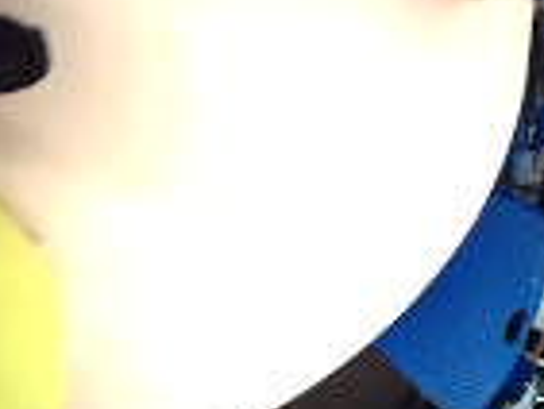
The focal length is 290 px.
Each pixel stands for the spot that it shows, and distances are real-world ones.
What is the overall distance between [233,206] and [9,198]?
66 mm

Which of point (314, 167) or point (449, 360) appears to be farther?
point (449, 360)

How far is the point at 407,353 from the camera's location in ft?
1.42

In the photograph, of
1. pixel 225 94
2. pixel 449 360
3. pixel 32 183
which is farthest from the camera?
pixel 449 360

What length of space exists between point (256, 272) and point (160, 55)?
77 mm

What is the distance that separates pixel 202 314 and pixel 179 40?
0.09 meters

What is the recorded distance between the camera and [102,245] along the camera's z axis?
0.240 feet

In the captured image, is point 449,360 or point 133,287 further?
point 449,360

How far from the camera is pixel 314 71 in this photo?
0.10 m

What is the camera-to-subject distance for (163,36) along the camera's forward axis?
7.0cm

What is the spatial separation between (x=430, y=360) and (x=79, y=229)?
1.685ft

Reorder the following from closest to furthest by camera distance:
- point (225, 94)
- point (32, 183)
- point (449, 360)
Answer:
point (32, 183), point (225, 94), point (449, 360)

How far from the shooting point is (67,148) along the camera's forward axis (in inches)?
2.48

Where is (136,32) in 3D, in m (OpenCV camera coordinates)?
(-0.034, -0.046, 0.065)

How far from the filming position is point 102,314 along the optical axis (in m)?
0.08

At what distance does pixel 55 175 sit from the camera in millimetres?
63

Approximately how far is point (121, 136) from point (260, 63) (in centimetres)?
4.8

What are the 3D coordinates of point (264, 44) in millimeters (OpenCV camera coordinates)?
(-2, -51, 86)

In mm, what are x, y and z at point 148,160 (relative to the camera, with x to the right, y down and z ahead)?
(-34, -13, 76)

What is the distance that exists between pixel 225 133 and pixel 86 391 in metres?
0.10

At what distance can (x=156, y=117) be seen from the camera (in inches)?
2.92

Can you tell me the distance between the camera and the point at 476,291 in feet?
1.40
